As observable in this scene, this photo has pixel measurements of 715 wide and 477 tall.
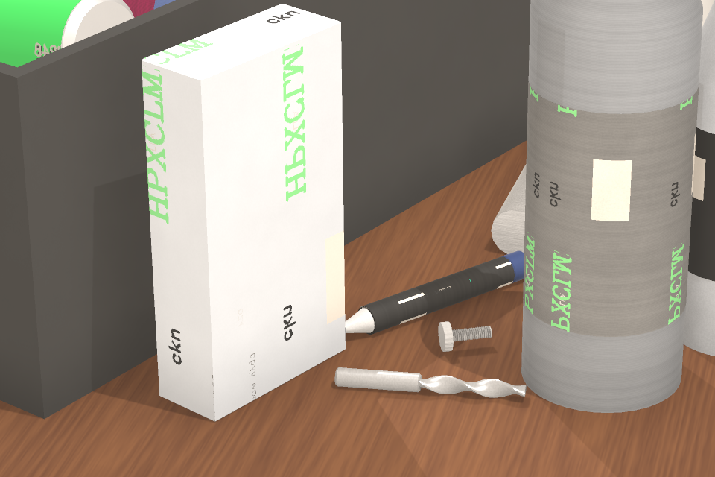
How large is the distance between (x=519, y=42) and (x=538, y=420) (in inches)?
12.51

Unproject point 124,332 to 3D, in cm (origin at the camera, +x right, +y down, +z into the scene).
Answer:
(-11.1, 4.5, 111.1)

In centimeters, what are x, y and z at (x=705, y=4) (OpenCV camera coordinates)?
(19.8, -13.3, 133.0)

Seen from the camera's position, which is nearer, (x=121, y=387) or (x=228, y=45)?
(x=228, y=45)

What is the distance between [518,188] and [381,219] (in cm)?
7.7

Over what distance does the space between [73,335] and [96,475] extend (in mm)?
77

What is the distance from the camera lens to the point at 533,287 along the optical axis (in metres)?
1.077

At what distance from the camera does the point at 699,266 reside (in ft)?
3.653

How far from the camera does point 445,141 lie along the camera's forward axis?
4.239 ft

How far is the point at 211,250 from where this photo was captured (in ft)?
3.409

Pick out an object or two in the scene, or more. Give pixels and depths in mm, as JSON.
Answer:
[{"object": "bolt", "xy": [459, 335], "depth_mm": 1133}]

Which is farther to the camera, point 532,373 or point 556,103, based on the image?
point 532,373

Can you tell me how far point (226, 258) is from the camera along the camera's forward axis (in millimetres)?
1048

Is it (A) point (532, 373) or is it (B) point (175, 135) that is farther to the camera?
(A) point (532, 373)

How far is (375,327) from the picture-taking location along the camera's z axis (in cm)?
114.4

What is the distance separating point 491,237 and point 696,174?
176mm

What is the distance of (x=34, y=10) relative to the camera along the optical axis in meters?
1.142

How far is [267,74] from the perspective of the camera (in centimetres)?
103.3
